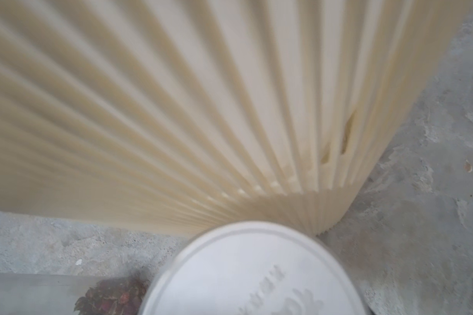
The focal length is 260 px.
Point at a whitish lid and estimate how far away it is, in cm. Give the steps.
Location: (253, 307)
Edge pixels: (144, 300), (362, 300)
Apparent size = 362 - 144 = 218 px
Actual size: about 5.8 cm
Distance = focal length * actual size / apparent size = 260 * 5.8 / 218 = 6.9 cm
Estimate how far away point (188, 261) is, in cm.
7.4
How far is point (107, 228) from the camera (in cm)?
33.6
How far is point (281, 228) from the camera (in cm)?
7.5
